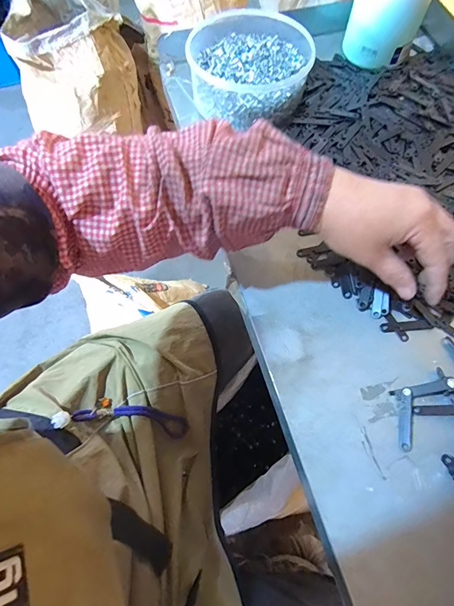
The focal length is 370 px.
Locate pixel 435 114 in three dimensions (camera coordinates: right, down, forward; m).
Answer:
(0.250, -0.227, 0.443)

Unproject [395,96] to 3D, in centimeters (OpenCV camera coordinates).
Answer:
(21.2, -26.0, 46.6)

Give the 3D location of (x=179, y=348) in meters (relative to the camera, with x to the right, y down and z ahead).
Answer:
(-0.066, 0.063, 0.512)

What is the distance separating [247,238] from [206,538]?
0.403m

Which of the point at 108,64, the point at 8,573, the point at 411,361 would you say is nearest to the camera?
the point at 8,573

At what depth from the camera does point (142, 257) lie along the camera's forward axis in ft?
0.991

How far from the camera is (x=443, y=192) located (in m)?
0.402

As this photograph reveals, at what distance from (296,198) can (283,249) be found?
0.390 feet

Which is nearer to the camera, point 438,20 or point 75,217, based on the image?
point 75,217

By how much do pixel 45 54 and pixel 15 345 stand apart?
86.3cm

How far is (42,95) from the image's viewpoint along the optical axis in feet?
3.440

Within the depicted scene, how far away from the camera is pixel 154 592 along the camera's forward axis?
1.196 feet

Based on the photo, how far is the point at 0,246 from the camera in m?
0.224

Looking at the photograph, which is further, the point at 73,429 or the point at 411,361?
the point at 73,429

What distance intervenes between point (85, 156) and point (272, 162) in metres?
0.135

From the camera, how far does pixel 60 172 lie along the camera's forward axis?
258 millimetres

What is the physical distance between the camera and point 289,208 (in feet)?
0.902

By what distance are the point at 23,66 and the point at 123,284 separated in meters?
0.622

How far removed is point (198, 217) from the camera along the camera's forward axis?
10.85 inches

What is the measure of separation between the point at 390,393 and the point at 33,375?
1.451ft

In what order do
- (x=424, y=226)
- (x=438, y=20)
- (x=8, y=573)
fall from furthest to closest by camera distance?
(x=438, y=20)
(x=424, y=226)
(x=8, y=573)

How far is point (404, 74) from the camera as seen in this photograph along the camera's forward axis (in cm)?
49.0
